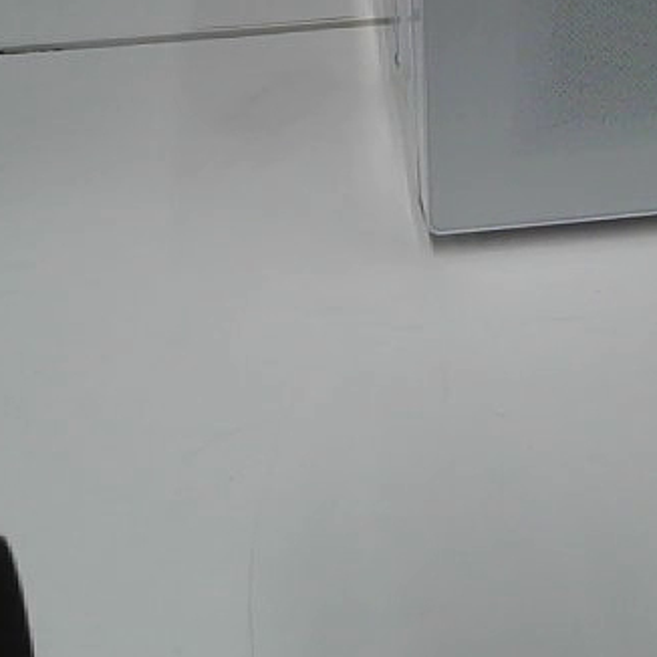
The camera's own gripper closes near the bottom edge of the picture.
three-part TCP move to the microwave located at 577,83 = 3.0 inches to the right / 1.7 inches up / 14.6 inches forward.
